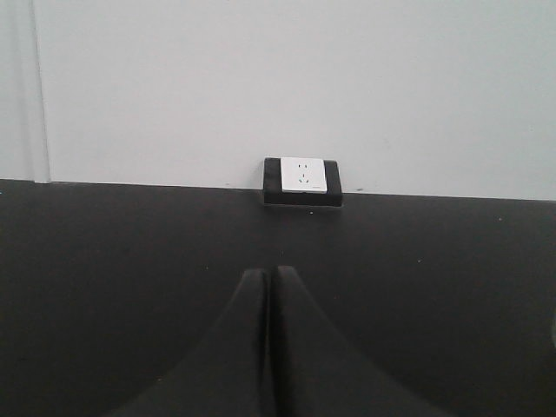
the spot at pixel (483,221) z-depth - 77.6cm.
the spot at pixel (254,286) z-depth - 10.4cm.
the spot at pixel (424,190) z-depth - 90.5cm.
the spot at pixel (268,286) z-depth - 11.2cm.
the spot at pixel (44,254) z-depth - 56.3cm.
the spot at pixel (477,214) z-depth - 81.7cm.
